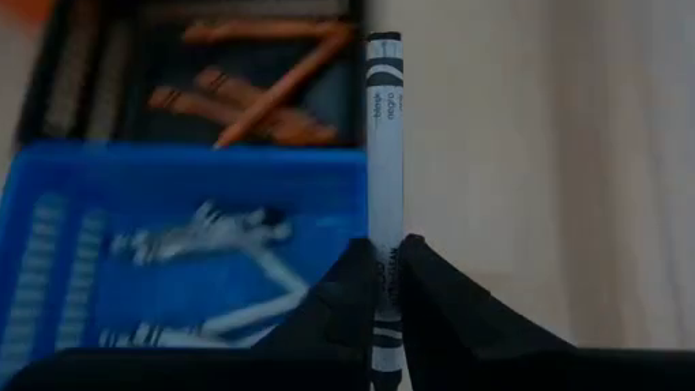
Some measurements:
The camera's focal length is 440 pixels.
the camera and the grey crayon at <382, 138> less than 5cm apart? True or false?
false
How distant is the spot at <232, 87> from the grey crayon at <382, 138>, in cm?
~16.0cm
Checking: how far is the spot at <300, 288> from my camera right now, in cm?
~19.9cm
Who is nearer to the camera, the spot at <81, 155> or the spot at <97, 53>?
the spot at <81, 155>
